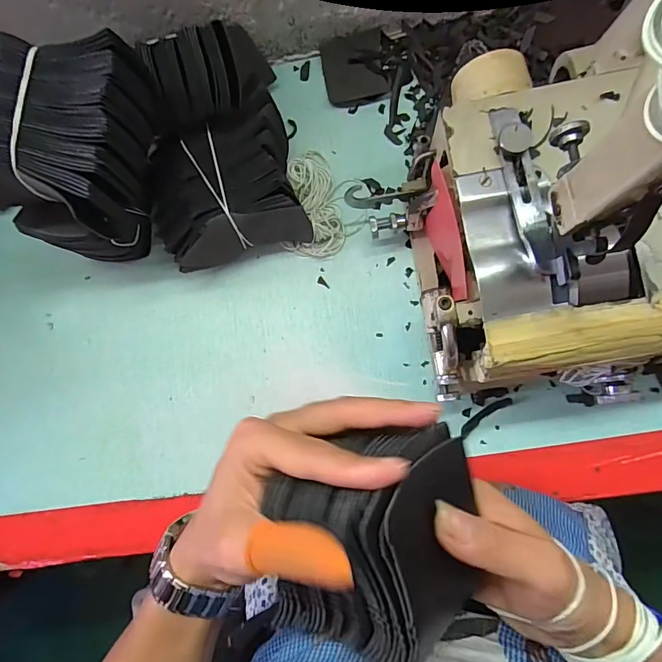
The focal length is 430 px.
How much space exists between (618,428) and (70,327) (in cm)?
61.5

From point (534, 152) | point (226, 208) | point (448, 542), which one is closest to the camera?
point (448, 542)

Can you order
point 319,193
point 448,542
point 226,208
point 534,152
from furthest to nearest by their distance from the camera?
point 319,193 → point 226,208 → point 534,152 → point 448,542

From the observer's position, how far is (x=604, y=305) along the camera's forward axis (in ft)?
1.049

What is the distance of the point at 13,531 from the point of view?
48.9 cm

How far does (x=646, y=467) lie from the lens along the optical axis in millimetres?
433

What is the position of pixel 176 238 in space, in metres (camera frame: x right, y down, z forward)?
(-0.157, -0.095, 0.440)

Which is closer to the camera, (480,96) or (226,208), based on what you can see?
(480,96)

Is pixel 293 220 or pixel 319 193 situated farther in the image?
pixel 319 193

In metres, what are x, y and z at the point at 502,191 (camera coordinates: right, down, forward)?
(0.133, -0.108, 0.335)

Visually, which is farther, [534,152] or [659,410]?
[659,410]

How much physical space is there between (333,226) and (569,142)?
25.7cm

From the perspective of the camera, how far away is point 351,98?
513 millimetres

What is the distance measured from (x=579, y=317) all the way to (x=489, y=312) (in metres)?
0.064

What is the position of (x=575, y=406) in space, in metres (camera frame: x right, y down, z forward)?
(0.254, 0.079, 0.449)

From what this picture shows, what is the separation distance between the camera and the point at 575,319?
0.319 metres

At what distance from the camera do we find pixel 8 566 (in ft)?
1.582

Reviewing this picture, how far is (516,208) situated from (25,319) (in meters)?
0.543

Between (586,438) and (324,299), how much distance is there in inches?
12.18

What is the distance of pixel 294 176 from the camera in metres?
0.474

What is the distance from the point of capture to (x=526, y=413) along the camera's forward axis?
0.450 meters

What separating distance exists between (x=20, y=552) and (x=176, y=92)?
51.8 cm

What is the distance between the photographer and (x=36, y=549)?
48.1 cm
